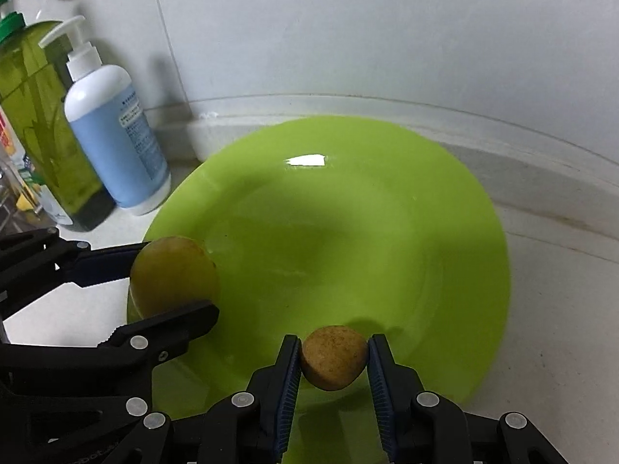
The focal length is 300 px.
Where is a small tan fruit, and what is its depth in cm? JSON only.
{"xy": [333, 356], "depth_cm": 10.2}
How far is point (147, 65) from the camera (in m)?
0.191
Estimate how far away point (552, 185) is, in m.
0.174
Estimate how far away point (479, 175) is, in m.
0.193
